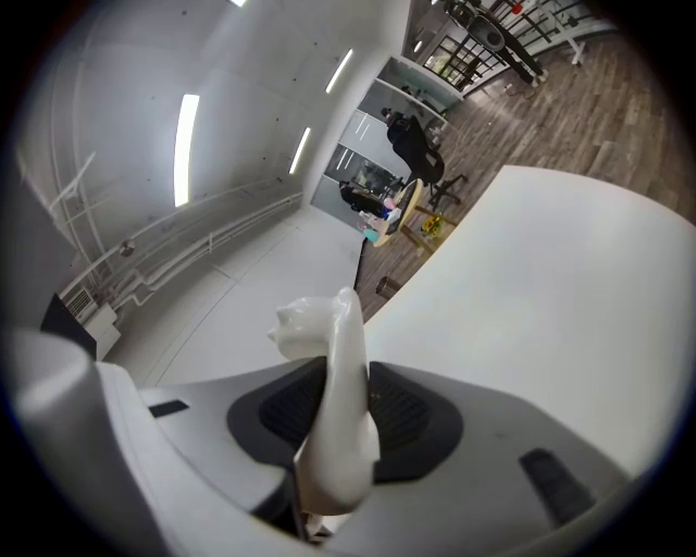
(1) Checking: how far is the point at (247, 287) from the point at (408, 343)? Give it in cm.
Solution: roughly 285.2 cm
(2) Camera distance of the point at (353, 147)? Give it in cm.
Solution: I'd say 404.4 cm.
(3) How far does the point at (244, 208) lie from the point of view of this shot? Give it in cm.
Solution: I'd estimate 343.0 cm.
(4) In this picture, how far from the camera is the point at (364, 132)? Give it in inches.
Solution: It's about 146.5 in away.
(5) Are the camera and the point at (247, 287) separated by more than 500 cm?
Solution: nope
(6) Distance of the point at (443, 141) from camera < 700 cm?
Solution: yep
